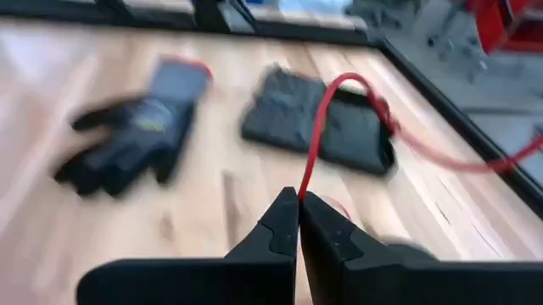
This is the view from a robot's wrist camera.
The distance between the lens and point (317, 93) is 39.0 cm.
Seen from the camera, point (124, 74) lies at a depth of 37.8 cm.
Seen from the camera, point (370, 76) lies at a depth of 50.2 cm.
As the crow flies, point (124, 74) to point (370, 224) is 36.6 cm.
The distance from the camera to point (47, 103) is 31.5 cm.
